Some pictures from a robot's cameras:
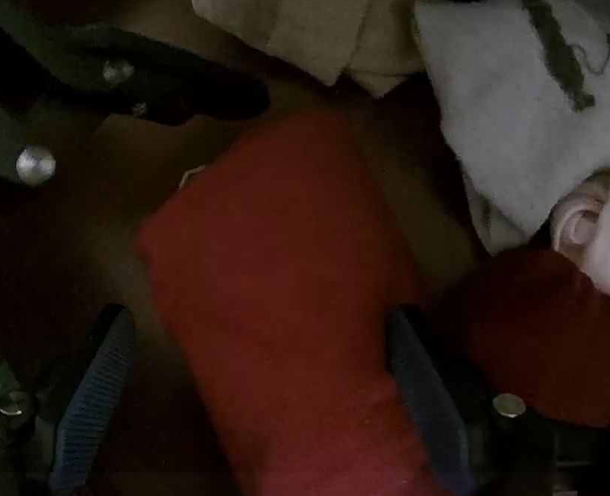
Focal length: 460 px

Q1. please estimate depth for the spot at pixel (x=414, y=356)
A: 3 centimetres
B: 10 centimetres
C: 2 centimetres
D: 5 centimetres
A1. B

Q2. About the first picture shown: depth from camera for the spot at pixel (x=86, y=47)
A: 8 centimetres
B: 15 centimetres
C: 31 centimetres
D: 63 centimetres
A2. A

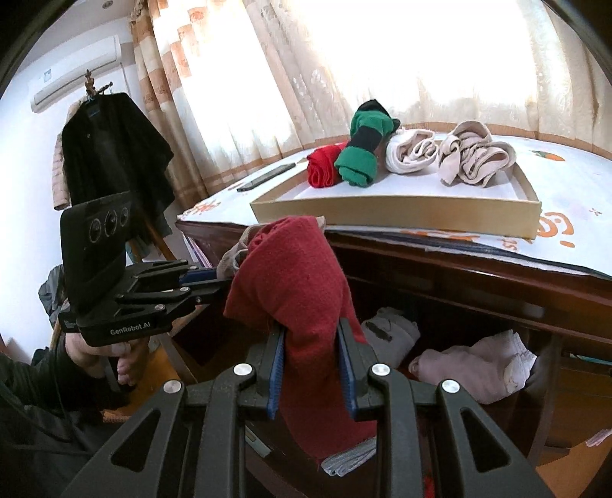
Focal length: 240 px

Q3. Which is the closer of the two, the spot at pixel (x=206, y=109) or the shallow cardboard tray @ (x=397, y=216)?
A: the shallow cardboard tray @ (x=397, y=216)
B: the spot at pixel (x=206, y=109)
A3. A

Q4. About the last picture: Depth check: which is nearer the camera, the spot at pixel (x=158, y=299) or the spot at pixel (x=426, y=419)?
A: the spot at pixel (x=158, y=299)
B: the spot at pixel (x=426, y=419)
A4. B

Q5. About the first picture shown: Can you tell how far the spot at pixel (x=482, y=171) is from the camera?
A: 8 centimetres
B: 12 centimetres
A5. B

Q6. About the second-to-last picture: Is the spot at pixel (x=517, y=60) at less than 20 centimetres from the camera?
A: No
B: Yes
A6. B

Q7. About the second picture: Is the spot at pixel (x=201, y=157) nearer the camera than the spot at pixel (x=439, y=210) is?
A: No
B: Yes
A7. A

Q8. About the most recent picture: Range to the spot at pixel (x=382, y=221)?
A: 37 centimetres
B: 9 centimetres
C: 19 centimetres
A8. C

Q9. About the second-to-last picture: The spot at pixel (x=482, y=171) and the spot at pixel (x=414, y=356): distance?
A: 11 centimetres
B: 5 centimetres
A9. B

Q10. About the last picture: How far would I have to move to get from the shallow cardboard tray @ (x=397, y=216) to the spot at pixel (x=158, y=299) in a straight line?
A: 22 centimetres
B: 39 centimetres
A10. A

